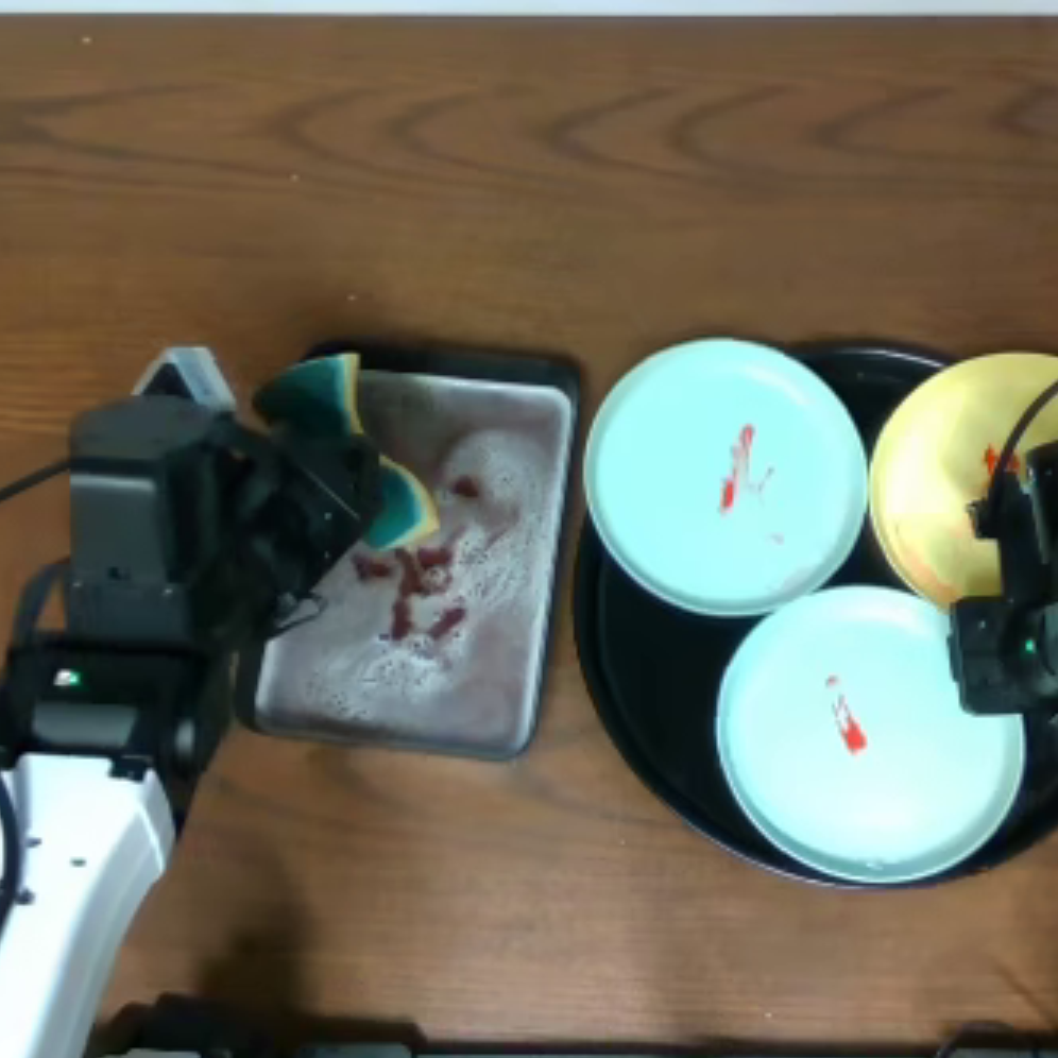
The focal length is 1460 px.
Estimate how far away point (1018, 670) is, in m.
0.792
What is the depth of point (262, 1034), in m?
0.732
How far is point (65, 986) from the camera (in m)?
0.489
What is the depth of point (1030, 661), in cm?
77.2
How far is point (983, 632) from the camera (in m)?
0.808
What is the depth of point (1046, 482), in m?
0.731
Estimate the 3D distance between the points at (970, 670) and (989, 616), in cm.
3.3
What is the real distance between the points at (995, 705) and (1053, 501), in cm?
13.4
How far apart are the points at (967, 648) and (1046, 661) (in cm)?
5.3
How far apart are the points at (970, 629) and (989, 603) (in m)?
0.018
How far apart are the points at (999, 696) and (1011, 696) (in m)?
0.007
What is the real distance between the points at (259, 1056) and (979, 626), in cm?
44.0
